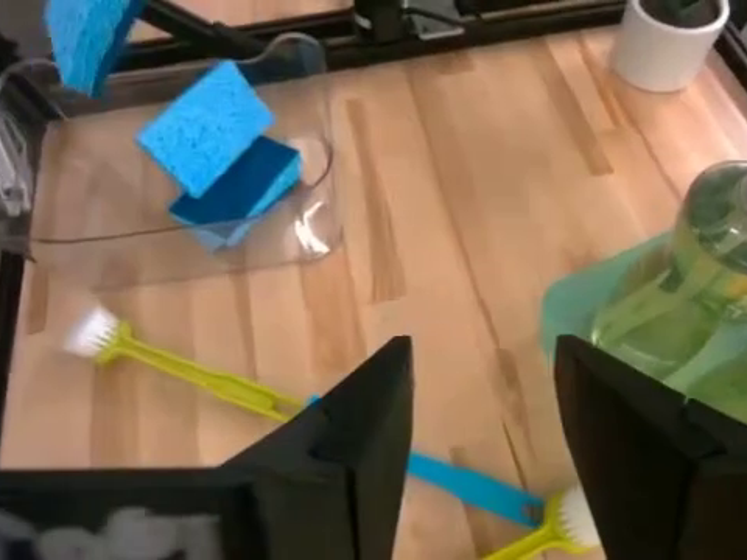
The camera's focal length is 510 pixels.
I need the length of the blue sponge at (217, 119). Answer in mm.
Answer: ~100 millimetres
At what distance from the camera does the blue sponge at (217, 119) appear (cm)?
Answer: ~42.4 centimetres
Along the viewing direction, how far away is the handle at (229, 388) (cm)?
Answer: ~37.6 centimetres
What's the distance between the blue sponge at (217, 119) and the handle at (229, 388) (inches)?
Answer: ~8.8 inches
